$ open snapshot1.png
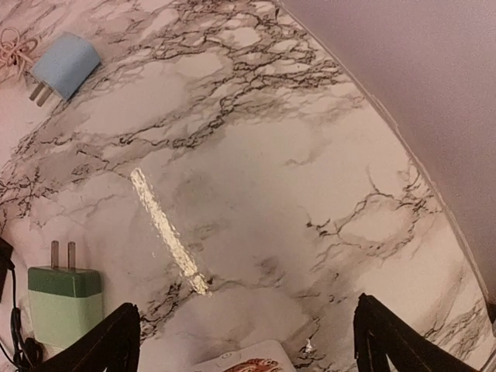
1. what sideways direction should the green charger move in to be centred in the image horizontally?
right
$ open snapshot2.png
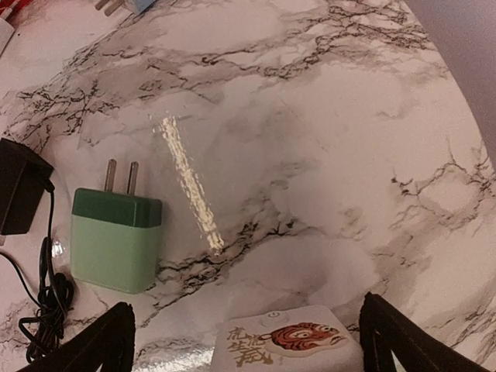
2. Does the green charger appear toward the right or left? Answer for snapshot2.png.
left
